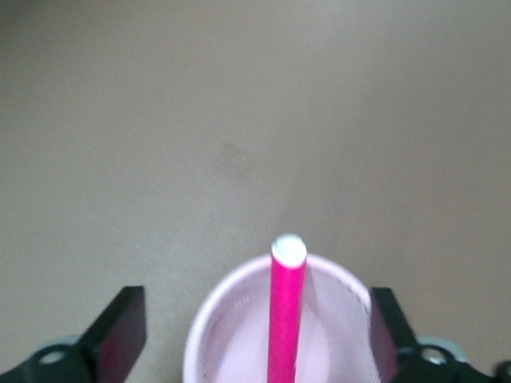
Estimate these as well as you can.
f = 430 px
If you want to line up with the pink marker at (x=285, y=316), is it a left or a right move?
Right

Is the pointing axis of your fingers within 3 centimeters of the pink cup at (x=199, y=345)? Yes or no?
No

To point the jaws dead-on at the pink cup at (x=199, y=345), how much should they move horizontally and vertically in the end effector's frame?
1.2 inches left, 1.4 inches down

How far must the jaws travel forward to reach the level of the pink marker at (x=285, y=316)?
0.6 inches

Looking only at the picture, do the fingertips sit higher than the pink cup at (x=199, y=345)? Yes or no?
Yes

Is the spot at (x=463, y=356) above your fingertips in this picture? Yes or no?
No

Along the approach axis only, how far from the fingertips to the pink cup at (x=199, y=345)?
1.2 inches

